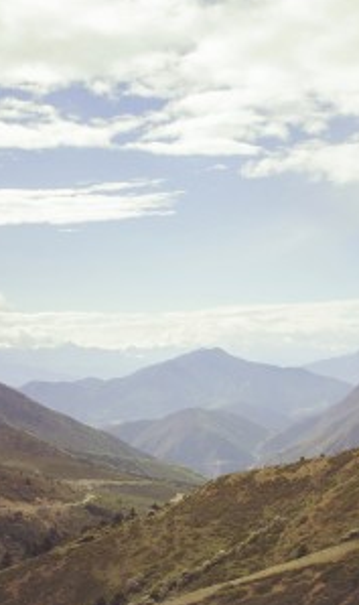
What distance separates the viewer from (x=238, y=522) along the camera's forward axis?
2876 inches

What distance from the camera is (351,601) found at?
43.0 metres

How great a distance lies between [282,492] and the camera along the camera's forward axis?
2990 inches

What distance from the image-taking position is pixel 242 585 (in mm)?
50716

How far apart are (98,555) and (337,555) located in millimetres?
29648

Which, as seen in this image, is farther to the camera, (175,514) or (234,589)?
(175,514)

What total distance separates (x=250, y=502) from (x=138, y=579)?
50.8 feet

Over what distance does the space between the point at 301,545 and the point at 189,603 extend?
1135 cm

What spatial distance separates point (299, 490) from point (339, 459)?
510 centimetres

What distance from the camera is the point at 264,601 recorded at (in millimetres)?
46198

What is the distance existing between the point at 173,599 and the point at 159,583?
8.56 meters

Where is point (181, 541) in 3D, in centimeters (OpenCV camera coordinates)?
(16, 2092, 7146)

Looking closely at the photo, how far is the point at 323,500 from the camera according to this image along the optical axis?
6734 cm

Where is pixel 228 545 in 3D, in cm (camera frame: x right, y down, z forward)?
(404, 2024, 6781)

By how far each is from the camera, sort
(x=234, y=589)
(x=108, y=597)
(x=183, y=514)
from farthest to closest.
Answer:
(x=183, y=514) > (x=108, y=597) > (x=234, y=589)

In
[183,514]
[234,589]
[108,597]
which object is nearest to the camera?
[234,589]

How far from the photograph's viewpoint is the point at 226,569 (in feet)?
192

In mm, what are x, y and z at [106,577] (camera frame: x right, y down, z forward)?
(-6123, 23021, 68286)

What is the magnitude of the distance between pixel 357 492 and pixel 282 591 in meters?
20.8

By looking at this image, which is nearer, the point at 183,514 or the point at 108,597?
the point at 108,597

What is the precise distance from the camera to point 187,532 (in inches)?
2875

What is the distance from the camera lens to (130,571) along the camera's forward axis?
6761 cm
